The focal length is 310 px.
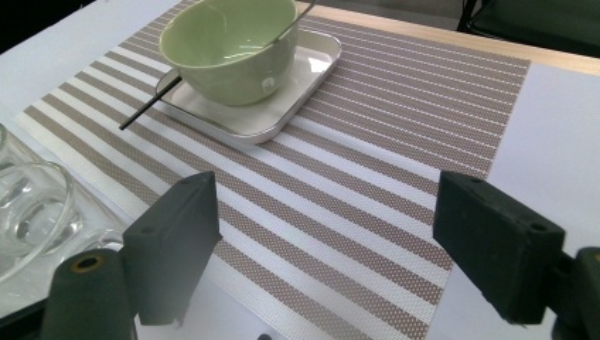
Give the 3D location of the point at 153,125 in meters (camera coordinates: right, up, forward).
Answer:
(-0.144, 0.043, 0.302)

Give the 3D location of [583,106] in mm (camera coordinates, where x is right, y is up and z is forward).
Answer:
(222, 48, 238)

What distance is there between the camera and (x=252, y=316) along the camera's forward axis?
0.608 ft

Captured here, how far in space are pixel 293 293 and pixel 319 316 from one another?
0.066 ft

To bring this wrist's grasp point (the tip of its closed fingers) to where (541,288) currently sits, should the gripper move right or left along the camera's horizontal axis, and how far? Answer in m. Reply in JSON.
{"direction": "right", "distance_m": 0.037}

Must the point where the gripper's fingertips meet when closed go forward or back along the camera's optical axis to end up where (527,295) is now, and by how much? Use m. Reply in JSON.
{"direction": "back", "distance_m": 0.054}

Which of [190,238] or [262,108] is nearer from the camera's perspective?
[190,238]

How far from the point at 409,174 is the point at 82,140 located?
30.9cm

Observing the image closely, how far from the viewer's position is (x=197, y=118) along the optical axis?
271mm

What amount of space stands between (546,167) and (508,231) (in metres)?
0.202

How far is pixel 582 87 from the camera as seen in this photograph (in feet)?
0.818

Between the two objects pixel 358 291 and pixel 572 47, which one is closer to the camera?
pixel 358 291

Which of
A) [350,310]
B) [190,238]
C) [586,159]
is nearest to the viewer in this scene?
[190,238]

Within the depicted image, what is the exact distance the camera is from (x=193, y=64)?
29.2 centimetres

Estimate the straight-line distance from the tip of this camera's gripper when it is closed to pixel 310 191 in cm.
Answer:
11.8

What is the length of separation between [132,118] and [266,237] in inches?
6.71

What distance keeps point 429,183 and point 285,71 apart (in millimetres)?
148

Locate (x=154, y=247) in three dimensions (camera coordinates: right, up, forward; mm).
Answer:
(-27, -14, 56)

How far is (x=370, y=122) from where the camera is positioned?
26.2 cm

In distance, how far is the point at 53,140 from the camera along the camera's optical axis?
0.312m

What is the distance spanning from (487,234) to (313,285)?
0.141 metres

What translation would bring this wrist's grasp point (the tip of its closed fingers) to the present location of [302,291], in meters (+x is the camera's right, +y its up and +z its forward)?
(-0.007, -0.069, 0.077)

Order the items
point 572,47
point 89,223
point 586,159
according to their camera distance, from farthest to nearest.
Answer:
1. point 572,47
2. point 89,223
3. point 586,159

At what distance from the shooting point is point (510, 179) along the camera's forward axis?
21.2 centimetres

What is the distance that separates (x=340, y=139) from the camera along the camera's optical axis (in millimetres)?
255

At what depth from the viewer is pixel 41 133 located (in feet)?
1.054

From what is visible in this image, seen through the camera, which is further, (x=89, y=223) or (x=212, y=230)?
(x=89, y=223)
